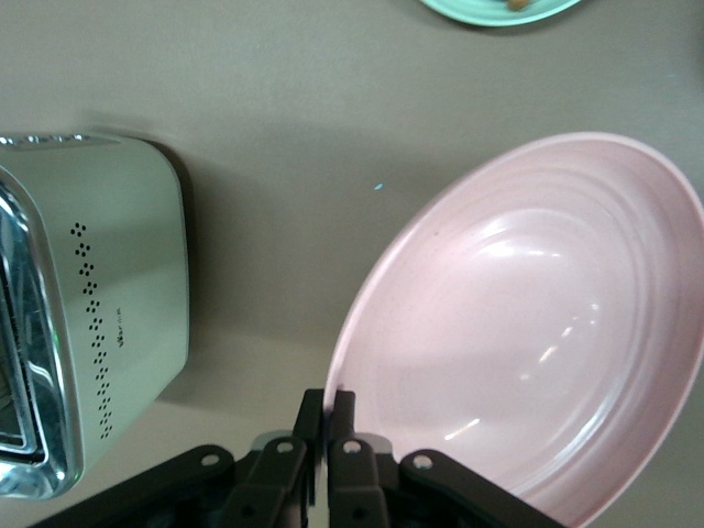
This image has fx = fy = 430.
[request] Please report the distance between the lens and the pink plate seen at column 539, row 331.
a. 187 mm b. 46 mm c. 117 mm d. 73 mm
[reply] a
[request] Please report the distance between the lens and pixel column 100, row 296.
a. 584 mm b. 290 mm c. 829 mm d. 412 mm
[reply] b
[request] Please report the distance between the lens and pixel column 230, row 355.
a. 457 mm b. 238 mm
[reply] a
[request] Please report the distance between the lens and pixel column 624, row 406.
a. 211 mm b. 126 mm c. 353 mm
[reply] a
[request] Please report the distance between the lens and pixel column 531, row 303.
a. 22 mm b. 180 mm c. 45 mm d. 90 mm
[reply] b
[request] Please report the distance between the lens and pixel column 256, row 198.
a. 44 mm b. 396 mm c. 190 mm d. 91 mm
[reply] b
